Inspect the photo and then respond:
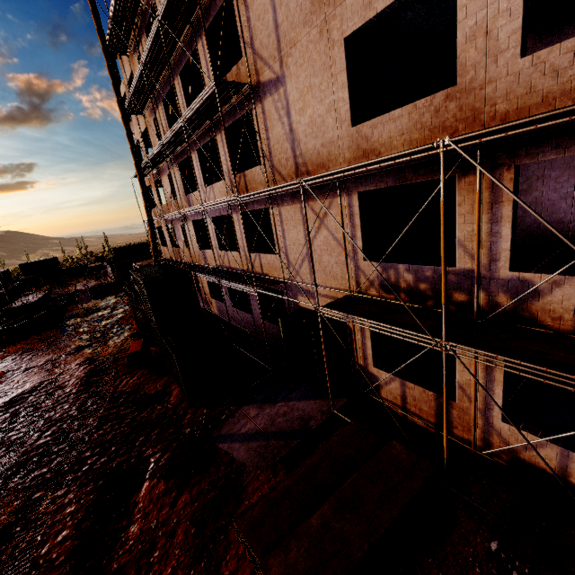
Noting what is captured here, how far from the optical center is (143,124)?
2433 cm

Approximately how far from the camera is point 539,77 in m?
5.09

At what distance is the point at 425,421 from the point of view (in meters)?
9.38

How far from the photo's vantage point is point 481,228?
650cm

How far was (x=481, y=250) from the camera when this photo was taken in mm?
6625

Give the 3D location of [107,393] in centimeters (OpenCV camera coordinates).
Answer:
(-933, 547, 1490)

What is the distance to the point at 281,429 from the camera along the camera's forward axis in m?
10.2

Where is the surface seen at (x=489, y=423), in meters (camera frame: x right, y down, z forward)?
(5.38, 3.63, 7.67)

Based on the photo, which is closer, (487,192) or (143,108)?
(487,192)

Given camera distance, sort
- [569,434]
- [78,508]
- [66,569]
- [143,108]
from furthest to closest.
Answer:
[143,108], [78,508], [66,569], [569,434]

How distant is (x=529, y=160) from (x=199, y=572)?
37.0 feet

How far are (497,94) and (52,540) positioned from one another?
1515cm

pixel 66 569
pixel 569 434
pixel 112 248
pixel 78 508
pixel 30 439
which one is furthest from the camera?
pixel 112 248

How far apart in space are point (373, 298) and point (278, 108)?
778cm

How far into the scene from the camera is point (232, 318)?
20.3m

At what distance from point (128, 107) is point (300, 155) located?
1822 cm

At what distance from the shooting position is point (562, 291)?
568 centimetres

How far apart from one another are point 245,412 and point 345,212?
27.8 ft

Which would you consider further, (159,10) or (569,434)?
(159,10)

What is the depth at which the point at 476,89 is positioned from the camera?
5.84m

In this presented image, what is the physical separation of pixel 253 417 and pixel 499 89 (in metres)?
11.7

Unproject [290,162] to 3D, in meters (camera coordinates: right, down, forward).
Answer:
(0.12, -4.77, 10.95)

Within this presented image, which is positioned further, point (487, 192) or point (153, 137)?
point (153, 137)
